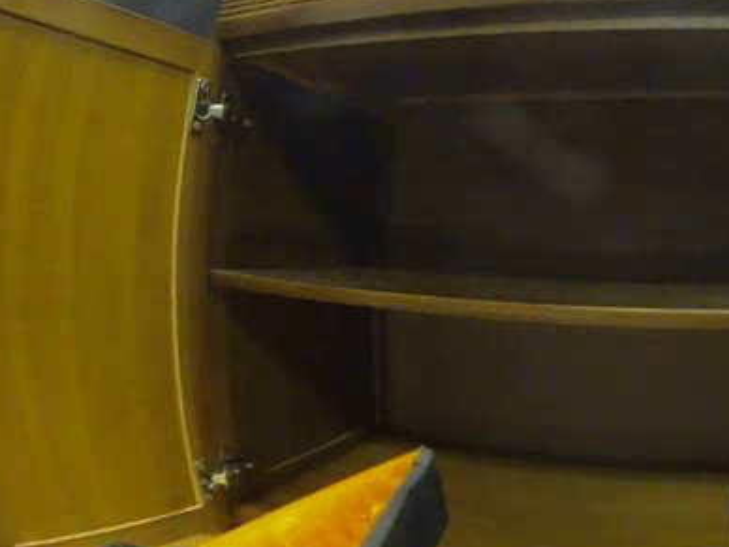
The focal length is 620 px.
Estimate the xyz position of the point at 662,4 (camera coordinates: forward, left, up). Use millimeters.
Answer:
(312, -181, 195)

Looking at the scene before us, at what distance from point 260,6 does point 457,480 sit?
59.7 cm

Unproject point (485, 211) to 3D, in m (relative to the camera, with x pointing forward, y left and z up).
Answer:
(0.737, -0.151, 0.088)

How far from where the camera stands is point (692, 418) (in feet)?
2.08

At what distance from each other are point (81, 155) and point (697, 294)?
0.48 metres

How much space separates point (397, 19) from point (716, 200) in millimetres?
429

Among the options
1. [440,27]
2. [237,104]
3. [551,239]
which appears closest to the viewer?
[440,27]

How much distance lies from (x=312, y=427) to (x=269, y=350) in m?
0.13

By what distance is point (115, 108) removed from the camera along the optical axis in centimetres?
43.4

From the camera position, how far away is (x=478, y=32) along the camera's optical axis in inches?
15.15

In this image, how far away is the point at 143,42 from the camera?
44.2 centimetres

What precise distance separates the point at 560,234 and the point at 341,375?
0.34 metres

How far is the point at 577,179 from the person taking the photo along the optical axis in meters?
0.67

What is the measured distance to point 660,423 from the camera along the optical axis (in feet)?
2.15

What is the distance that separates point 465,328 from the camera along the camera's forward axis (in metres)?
0.79

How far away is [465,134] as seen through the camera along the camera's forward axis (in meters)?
0.75

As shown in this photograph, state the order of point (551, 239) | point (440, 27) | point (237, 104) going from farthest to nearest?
point (551, 239) → point (237, 104) → point (440, 27)

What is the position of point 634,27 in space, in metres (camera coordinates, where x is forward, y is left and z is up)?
(0.328, -0.166, 0.181)

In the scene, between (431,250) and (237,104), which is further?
(431,250)

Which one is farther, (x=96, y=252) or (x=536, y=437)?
(x=536, y=437)

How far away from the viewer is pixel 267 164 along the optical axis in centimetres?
60.1

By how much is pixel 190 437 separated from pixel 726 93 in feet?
2.14

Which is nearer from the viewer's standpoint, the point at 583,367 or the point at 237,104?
the point at 237,104
